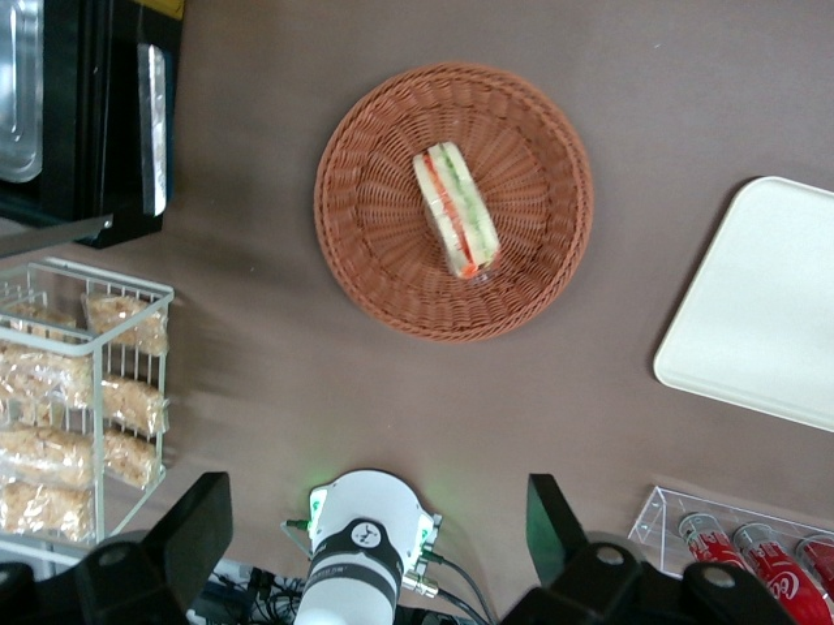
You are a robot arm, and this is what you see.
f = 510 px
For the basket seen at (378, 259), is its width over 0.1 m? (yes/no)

yes

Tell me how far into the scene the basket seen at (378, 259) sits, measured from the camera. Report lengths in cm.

60.5

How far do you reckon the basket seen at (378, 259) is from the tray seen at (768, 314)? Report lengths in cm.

46.8

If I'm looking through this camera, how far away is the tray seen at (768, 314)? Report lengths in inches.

23.5

